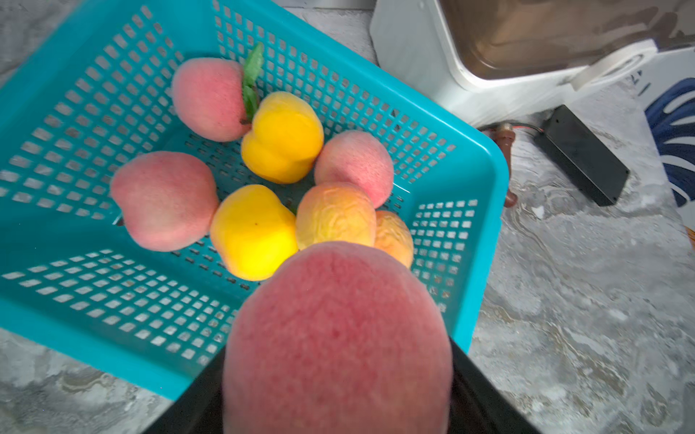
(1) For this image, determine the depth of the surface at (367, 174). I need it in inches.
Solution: 8.7 inches
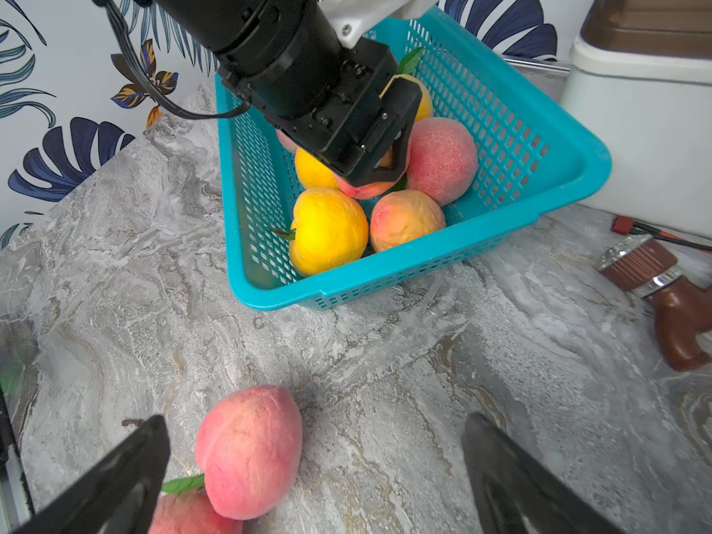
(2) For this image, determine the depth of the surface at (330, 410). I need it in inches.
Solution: 10.0 inches
